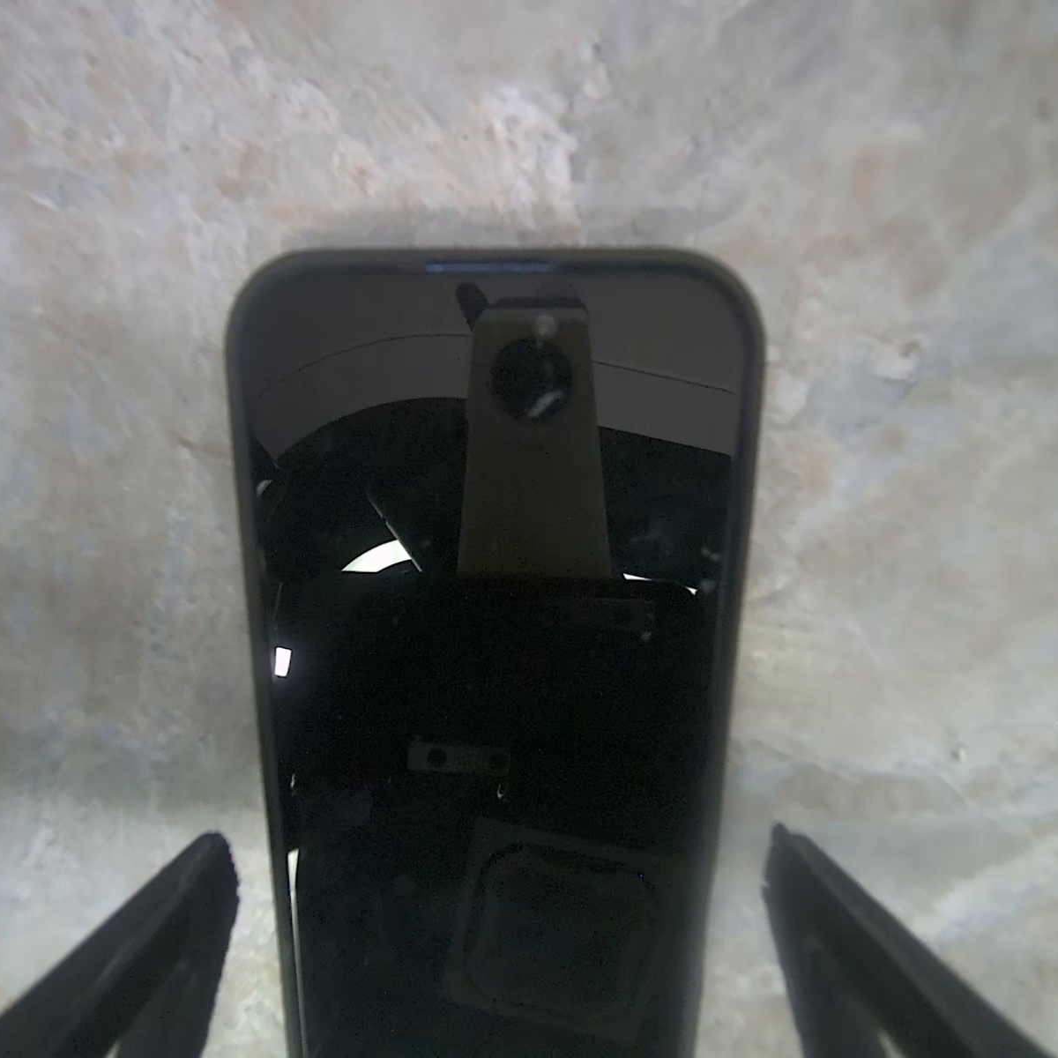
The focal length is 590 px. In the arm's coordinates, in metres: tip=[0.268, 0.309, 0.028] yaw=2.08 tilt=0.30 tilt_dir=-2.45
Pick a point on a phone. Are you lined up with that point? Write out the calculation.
Phone: at (495, 416)
Spot straight below the gripper: (498, 826)
Error right in the image ≈ -0.001 m
Error up in the image ≈ 0.067 m
Image right, in the arm's axes = (cos(yaw), sin(yaw)) = (cos(2.08), sin(2.08)) = (-0.487, 0.873)
Image up, in the arm's axes = (-sin(yaw), cos(yaw)) = (-0.873, -0.487)
Move = error right × image right + error up × image up = -0.001 × (-0.487, 0.873) + 0.067 × (-0.873, -0.487) = (-0.058, -0.034) m
New position = tip + move = (0.268, 0.309) + (-0.058, -0.034) = (0.210, 0.275) m
Distance to move = √((-0.058)² + (-0.034)²) = 0.067 m
Lined up (within 0.02 m)? 0.067 ≥ 0.02, so no
